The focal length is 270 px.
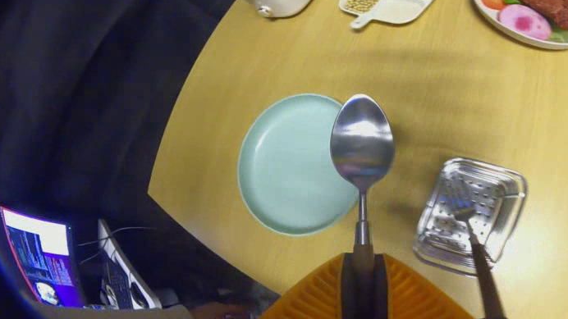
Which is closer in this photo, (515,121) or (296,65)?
(515,121)

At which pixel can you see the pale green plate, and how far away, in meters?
(291,167), 0.369 meters

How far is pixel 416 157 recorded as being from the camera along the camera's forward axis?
0.274m

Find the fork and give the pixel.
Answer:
(480, 257)

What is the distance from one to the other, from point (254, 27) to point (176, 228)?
89.9cm

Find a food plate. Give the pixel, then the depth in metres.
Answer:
(533, 7), 0.184 metres

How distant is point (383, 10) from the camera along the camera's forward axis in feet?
1.096

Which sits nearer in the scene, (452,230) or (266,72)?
(452,230)

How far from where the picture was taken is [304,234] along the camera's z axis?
0.315m

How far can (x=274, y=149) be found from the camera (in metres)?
0.389

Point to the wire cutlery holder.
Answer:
(472, 216)

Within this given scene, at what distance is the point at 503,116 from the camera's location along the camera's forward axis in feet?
0.724

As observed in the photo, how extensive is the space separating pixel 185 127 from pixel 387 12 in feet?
1.532

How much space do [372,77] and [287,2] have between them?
0.252 metres

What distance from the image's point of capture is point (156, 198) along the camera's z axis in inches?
23.39

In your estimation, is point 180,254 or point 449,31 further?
point 180,254

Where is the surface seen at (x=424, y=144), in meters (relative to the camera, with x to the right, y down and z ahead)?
(0.156, -0.019, 0.271)

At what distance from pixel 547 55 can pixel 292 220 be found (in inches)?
16.81

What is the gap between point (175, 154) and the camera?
568mm

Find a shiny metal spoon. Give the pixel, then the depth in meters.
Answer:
(363, 147), 0.151 meters

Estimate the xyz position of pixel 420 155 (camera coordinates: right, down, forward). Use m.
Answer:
(0.151, -0.005, 0.272)

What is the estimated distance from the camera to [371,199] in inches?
11.66
